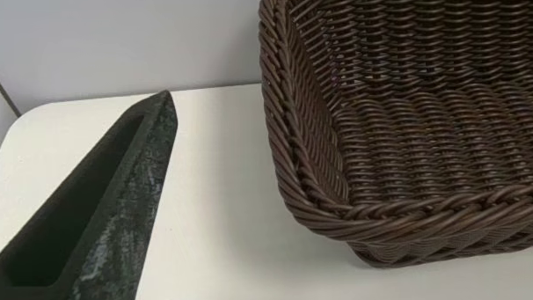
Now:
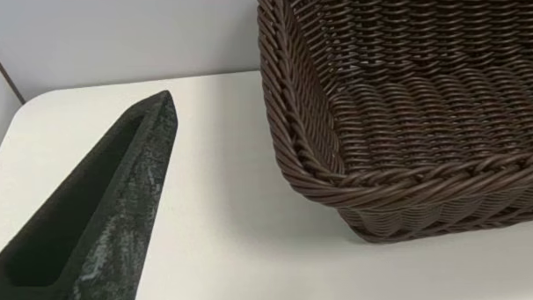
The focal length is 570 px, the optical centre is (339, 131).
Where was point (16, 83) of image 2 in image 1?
[10, 95]
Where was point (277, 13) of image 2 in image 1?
[279, 30]
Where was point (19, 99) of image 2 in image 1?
[14, 112]
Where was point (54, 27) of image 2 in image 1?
[50, 40]
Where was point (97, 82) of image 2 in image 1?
[93, 95]
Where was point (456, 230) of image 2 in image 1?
[464, 254]
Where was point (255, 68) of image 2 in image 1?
[257, 81]
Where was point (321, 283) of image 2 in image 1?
out of view
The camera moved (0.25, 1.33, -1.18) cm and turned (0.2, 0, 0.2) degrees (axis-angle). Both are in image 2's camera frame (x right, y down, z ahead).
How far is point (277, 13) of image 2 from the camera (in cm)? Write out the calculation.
Same point in image 1: (279, 30)
Lens distortion: small
Corrected for the turn = (279, 30) rotated by (-0.2, 0, -0.2) degrees = (279, 32)
Parallax in y = 32 - 13 = 19 px
Pixels from centre = 32 - 131 = -99 px
Depth = (focal length * move down - pixels from centre * move ahead) / parallax = (570 * 1.33 - (-99) * (-1.18)) / 19 = (758.1 - 116.82) / 19 = 641.28 / 19 = 33.8 cm
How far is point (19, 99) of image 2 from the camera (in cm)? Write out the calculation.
Same point in image 1: (14, 112)
Lens distortion: small
Corrected for the turn = (14, 112) rotated by (-0.2, 0, -0.2) degrees = (14, 115)
Parallax in y = 115 - 99 = 16 px
Pixels from centre = 115 - 131 = -16 px
Depth = (focal length * move down - pixels from centre * move ahead) / parallax = (570 * 1.33 - (-16) * (-1.18)) / 16 = (758.1 - 18.88) / 16 = 739.22 / 16 = 46.2 cm
